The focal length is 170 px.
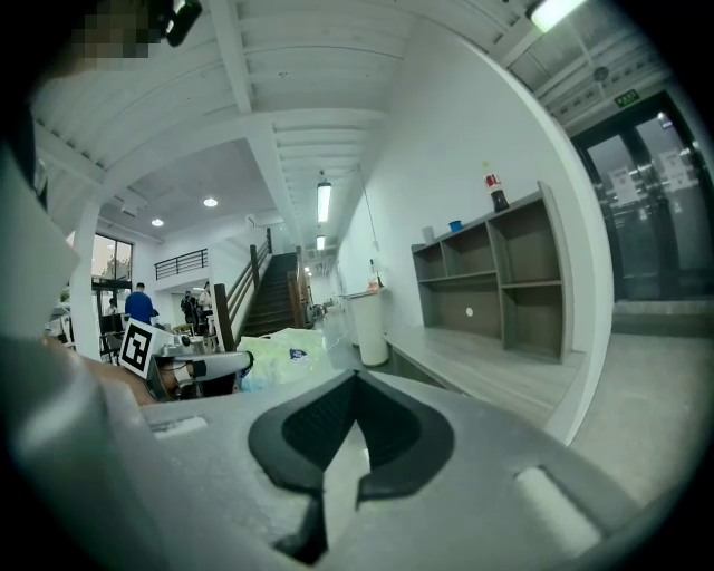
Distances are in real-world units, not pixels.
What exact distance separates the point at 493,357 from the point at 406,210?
4.143ft

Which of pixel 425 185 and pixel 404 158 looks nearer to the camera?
pixel 425 185

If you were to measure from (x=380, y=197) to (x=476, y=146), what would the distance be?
4.244 feet

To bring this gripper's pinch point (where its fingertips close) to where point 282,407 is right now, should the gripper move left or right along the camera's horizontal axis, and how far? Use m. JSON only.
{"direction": "left", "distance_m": 0.023}

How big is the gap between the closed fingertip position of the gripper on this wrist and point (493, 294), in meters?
0.920

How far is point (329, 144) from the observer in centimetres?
176.7

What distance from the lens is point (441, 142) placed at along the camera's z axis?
2.608ft

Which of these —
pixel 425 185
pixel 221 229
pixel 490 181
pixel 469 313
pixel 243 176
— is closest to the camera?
pixel 490 181

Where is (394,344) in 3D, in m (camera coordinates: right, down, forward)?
(0.216, 0.351, 0.975)

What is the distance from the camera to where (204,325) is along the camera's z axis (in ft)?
8.976

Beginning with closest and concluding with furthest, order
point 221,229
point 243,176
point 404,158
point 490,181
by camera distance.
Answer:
point 490,181
point 404,158
point 243,176
point 221,229

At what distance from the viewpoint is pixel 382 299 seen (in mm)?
2331

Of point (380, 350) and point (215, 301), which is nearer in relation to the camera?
point (380, 350)

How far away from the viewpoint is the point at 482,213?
69.6 centimetres

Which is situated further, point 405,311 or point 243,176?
point 243,176

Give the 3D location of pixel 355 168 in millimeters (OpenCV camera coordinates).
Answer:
(-52, -1833, 2320)

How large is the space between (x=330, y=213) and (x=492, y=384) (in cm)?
387.1

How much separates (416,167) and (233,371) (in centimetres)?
149.5

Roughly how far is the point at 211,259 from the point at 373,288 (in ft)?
9.871

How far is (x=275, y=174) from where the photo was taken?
1841 millimetres

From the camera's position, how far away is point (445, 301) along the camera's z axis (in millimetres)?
1086

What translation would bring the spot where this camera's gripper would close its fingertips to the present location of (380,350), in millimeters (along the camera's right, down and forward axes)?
(234, 607, 1535)

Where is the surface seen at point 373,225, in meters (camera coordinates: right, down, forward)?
(0.195, -0.808, 2.175)

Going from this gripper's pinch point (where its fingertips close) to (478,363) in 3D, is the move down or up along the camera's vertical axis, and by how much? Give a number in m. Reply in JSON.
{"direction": "down", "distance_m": 0.251}

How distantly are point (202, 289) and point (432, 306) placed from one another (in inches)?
159.68

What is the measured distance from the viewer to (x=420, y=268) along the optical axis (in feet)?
3.868

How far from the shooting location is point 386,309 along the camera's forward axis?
2.243 metres
